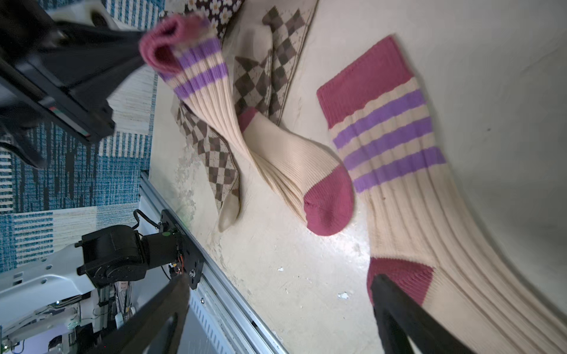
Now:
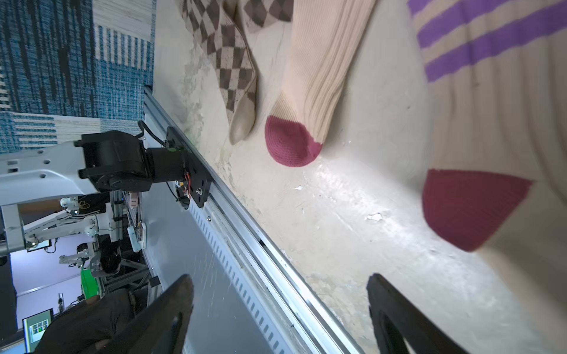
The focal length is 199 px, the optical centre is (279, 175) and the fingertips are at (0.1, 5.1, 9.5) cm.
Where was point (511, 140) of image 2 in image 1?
[413, 237]
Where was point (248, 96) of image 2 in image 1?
[233, 192]
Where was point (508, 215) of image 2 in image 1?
[424, 296]
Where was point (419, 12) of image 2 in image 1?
[341, 148]
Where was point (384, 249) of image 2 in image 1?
[355, 325]
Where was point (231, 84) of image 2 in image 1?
[218, 179]
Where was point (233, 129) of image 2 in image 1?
[221, 219]
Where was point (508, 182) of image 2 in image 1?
[420, 268]
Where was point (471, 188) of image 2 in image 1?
[397, 275]
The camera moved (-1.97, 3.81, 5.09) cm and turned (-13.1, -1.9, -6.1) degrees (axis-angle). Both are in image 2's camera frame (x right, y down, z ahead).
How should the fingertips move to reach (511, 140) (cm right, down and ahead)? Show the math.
Same point in image 1: (413, 237)
Lens distortion: small
Without the rotation = (413, 237) rotated by (13.1, 1.9, 6.1) degrees = (411, 204)
Parallax in x = 411 - 511 = -100 px
Pixels from centre = 411 - 279 = 132 px
Depth = (focal length × move right - pixels from centre × move ahead) / parallax = (199 × (-1.97) - 132 × 5.09) / (-100) = (-392.03 - 671.88) / (-100) = -1063.91 / (-100) = 10.6 cm
Right of the camera = (x - centre x) × depth / focal length = (511 - 279) × 10.6 / 199 = 12.4 cm
Down from the camera = (y - centre y) × depth / focal length = (140 - 175) × 10.6 / 199 = -1.9 cm
From the fingertips = (right, down, depth) - fingertips = (12.4, -1.9, 10.6) - (0.1, 5.1, 9.5) = (12.3, -7.0, 1.1) cm
Between the fingers? no
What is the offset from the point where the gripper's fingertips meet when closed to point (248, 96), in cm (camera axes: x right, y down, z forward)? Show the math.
Same point in image 1: (233, 192)
Lens distortion: small, but non-square pixels can throw off triangulation
Depth ≈ 23.2 cm
Right of the camera ≈ -3.6 cm
Down from the camera ≈ -8.7 cm
From the fingertips = (right, down, depth) - fingertips = (-3.6, -8.7, 23.2) - (0.1, 5.1, 9.5) = (-3.7, -13.8, 13.7) cm
Between the fingers? no
